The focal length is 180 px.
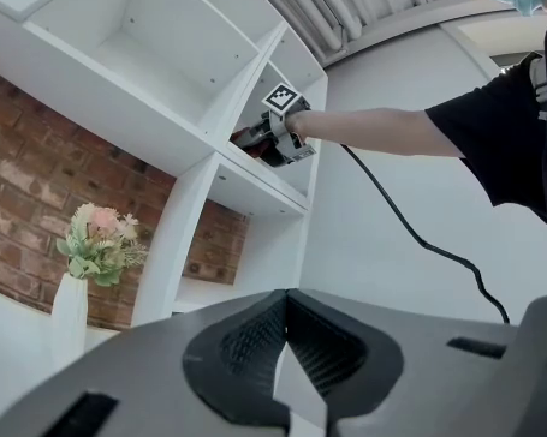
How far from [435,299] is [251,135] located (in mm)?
711

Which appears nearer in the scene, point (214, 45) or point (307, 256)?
point (214, 45)

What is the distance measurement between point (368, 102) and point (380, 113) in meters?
0.843

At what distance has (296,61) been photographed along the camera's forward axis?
1.968ft

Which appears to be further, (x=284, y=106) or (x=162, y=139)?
(x=284, y=106)

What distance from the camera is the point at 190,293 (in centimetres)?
32.7

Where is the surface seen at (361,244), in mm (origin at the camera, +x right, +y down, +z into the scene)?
(343, 106, 668)

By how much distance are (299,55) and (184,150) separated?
65.6 centimetres

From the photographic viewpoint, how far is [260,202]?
1.471 feet

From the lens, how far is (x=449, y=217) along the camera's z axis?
46.5cm

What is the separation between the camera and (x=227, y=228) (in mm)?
658

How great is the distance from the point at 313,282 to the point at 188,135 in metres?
0.715

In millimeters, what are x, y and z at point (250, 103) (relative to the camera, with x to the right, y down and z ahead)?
(-81, -386, 540)

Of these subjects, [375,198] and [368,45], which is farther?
[368,45]

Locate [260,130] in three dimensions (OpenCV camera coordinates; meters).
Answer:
(-0.030, -0.189, 0.360)

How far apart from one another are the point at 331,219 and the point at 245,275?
0.461m

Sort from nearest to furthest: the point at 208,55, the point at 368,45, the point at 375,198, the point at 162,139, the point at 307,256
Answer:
the point at 162,139 → the point at 208,55 → the point at 375,198 → the point at 307,256 → the point at 368,45

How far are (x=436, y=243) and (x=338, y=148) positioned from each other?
2.181 ft

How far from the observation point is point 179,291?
321mm

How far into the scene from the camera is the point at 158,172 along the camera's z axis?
1.587 ft

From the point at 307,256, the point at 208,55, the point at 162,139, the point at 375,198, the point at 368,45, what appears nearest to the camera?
the point at 162,139

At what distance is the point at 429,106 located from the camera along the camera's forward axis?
587 mm

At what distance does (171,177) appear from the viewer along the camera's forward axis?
0.514m
